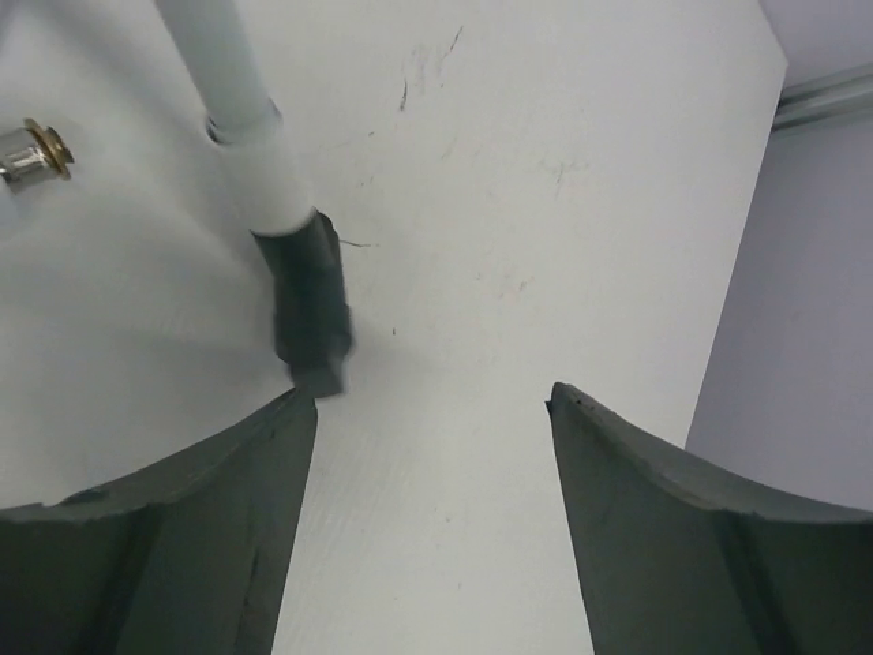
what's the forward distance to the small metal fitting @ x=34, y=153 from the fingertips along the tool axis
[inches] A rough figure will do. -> About 2 inches, forward only.
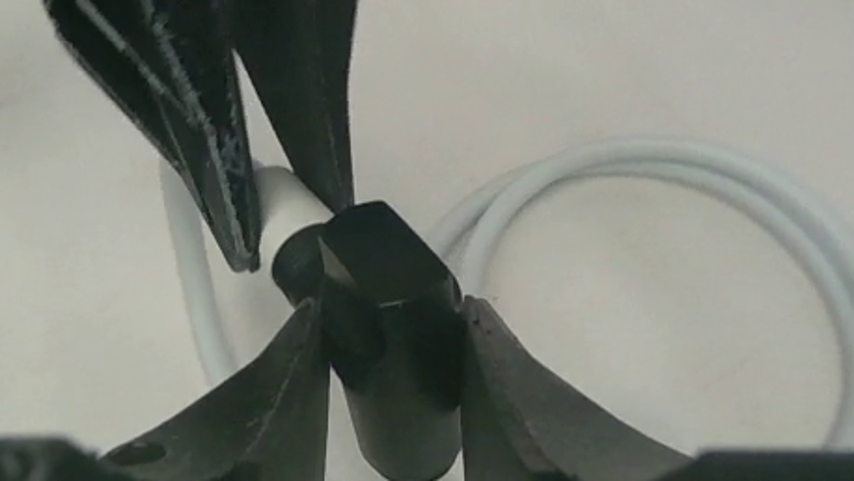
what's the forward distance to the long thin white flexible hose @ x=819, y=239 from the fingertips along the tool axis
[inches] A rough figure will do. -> About 7 inches, forward only.
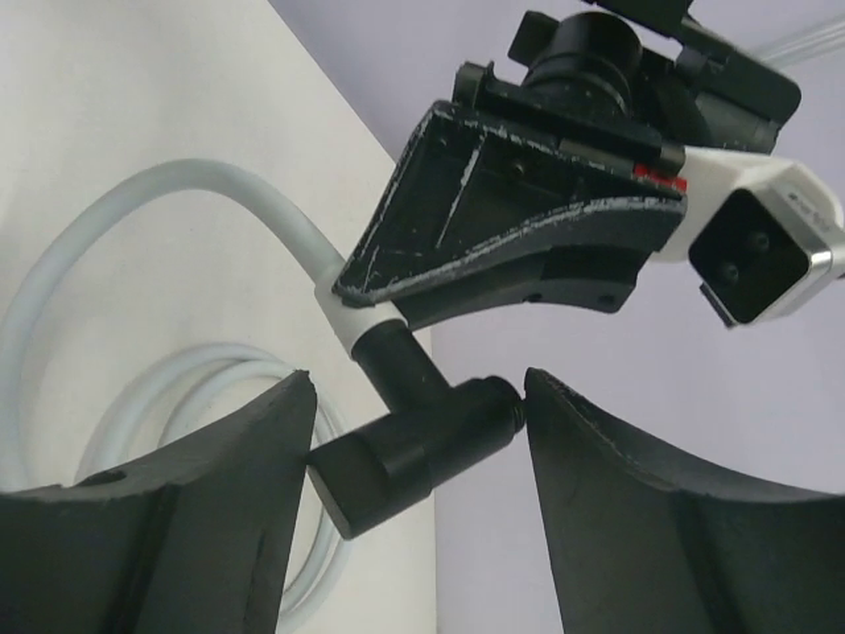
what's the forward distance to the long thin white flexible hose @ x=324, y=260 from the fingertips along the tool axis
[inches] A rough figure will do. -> About 2 inches, forward only.
